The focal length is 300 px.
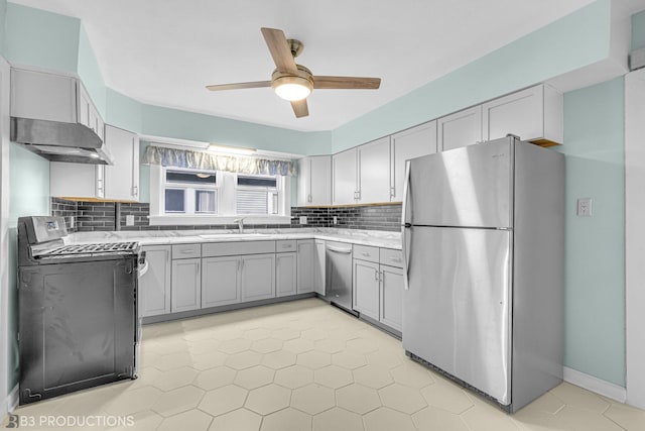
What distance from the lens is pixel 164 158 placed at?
12.6 feet

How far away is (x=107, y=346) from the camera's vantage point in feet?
6.91

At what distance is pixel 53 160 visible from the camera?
2.63 m

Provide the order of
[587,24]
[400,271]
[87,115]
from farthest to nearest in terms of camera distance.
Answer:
[400,271], [87,115], [587,24]

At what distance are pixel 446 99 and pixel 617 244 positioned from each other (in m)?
1.66

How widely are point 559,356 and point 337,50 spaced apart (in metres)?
2.81

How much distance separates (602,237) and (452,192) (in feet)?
3.48

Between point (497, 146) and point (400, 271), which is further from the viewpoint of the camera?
point (400, 271)

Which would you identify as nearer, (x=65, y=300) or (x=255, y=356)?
(x=65, y=300)

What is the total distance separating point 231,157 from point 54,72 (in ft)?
7.85

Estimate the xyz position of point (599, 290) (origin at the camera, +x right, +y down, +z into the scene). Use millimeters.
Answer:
(1910, 515, 2100)

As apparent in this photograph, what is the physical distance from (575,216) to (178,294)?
146 inches

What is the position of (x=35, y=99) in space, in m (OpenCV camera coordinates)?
(-1.78, -0.72, 1.89)

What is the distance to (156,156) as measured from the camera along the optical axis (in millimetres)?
3773

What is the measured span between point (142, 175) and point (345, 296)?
292 centimetres

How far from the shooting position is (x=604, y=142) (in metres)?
2.08

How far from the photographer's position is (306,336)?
294 centimetres

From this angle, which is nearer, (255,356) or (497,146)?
(497,146)

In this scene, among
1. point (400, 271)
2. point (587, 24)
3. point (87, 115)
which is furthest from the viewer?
point (400, 271)

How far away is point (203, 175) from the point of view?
4234 mm

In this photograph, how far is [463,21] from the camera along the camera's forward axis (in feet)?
6.63

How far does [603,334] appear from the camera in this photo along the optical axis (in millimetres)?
2080

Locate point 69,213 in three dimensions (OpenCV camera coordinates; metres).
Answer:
(-2.54, -0.02, 3.05)
